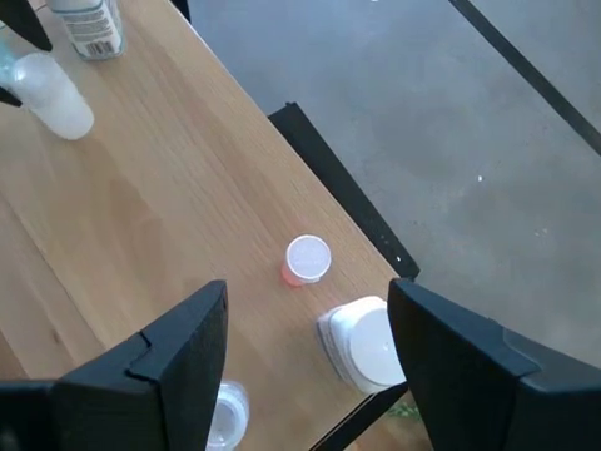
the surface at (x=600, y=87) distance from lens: 161.4 cm
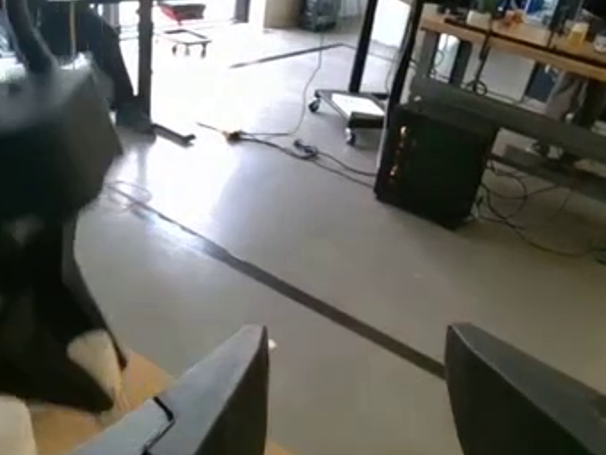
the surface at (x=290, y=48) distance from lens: 512.0 cm
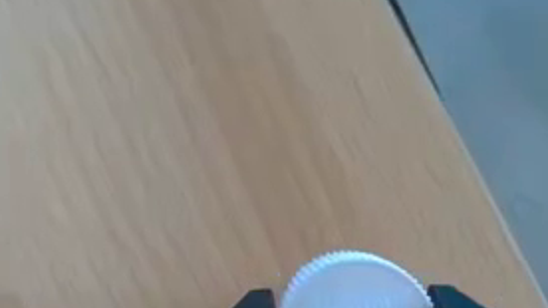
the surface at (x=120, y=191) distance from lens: 15.6 cm
